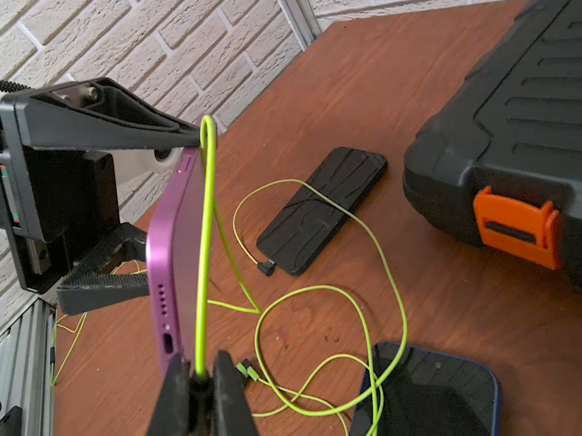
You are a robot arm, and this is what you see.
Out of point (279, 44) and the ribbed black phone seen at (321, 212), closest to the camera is the ribbed black phone seen at (321, 212).
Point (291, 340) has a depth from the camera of 29.0 centimeters.
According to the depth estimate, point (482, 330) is 24.5 centimeters from the camera.
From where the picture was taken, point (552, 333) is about 23.3 centimeters away.
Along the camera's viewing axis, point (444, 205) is 25.2 centimeters out.
